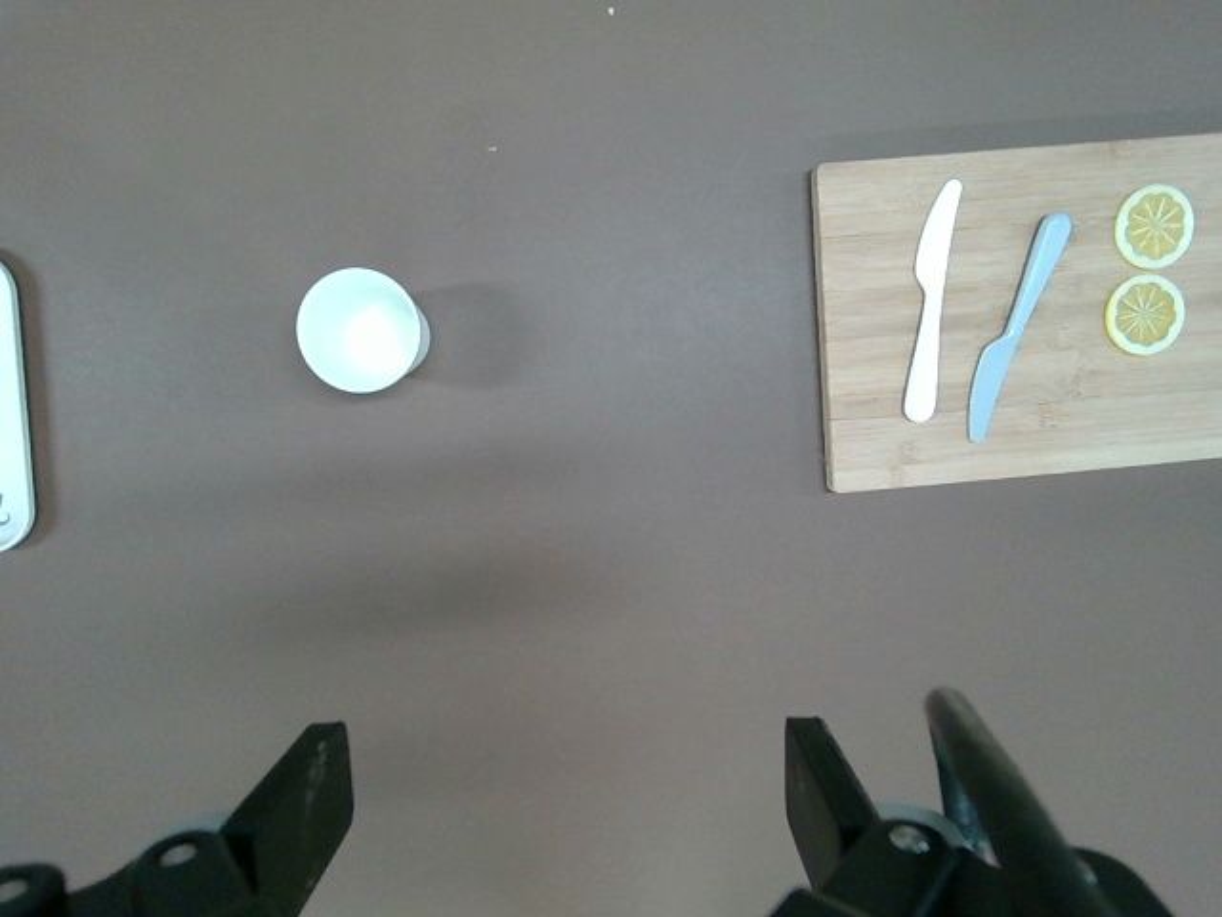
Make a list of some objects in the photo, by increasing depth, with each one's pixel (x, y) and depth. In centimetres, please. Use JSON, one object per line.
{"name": "white knife", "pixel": [932, 251], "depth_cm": 53.2}
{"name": "light blue knife", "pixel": [1053, 234], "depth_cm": 53.3}
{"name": "white plastic object", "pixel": [359, 331], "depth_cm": 53.6}
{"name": "lemon slice", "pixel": [1154, 228], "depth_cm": 53.9}
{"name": "white plastic object", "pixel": [18, 503], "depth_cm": 54.0}
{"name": "lemon slice", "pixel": [1144, 314], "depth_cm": 54.6}
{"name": "wooden cutting board", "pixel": [1070, 402], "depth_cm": 55.1}

